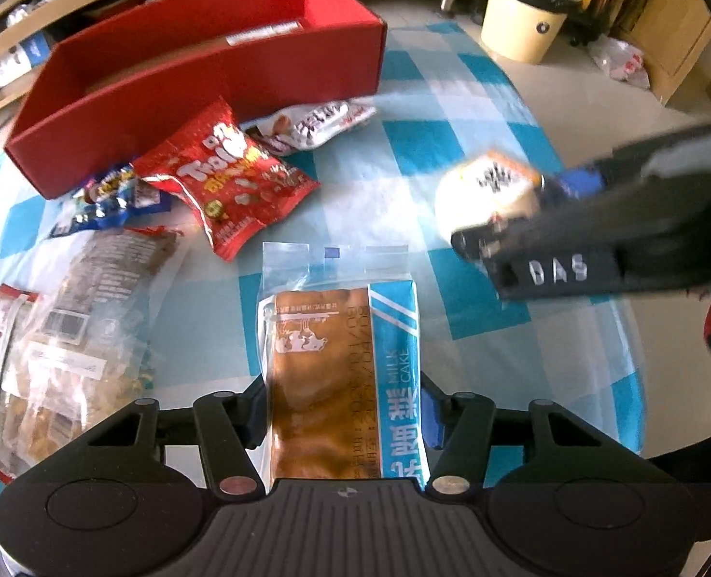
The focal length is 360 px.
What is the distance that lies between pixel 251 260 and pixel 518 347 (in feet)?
0.512

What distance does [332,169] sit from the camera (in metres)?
0.220

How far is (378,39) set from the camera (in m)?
0.207

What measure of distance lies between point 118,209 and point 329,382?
0.166m

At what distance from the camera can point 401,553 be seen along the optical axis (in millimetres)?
43

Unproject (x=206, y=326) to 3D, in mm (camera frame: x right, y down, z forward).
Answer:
(-76, 19, 173)

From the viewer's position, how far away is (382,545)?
0.147 feet

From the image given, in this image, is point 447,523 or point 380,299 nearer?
point 447,523

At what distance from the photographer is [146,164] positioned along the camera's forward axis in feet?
0.615

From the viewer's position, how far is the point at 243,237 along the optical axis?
0.186m

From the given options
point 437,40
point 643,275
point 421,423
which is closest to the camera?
point 643,275

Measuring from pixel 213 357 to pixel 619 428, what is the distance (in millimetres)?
242

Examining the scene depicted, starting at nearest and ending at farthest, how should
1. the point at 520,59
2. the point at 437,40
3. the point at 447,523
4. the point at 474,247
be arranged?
the point at 447,523 → the point at 474,247 → the point at 437,40 → the point at 520,59

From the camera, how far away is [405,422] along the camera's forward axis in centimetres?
12.4

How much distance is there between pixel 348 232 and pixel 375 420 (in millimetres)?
112

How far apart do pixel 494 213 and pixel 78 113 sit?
24.9 cm

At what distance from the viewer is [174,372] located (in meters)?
0.162

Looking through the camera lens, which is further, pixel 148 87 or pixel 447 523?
pixel 148 87

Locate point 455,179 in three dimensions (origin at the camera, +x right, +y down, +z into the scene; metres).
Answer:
(0.053, -0.057, 0.178)

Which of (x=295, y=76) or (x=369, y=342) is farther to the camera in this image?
(x=295, y=76)

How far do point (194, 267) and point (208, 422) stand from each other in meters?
0.123

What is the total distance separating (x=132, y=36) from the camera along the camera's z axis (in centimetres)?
24.5

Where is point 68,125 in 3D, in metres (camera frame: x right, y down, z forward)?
(-0.183, -0.106, 0.159)
